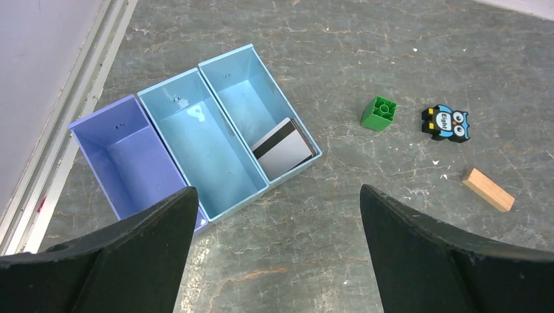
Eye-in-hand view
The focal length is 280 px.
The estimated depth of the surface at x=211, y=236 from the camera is 0.354 m.
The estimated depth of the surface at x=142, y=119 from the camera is 0.354 m.
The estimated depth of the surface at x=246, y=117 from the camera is 0.403 m.
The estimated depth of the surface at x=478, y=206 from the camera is 0.418 m.
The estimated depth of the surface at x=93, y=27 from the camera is 0.434 m.
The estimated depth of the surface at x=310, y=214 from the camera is 0.380 m.
